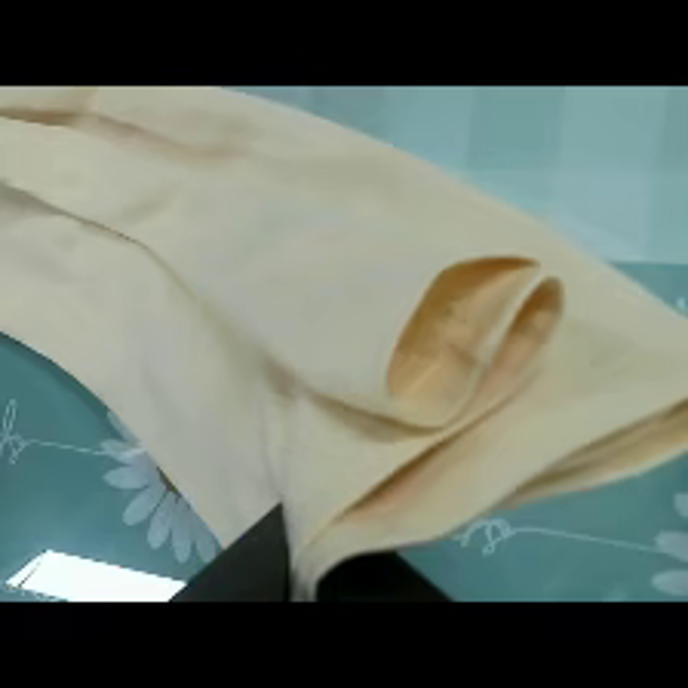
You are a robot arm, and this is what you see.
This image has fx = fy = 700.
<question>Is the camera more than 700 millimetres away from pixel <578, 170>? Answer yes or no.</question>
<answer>no</answer>
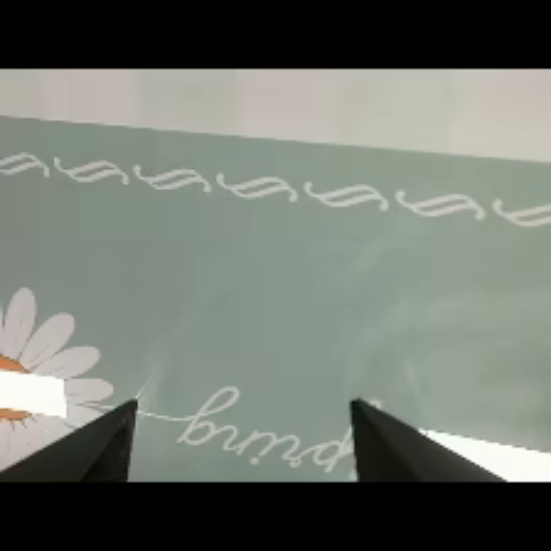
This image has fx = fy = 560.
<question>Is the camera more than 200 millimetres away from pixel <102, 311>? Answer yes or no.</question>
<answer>yes</answer>
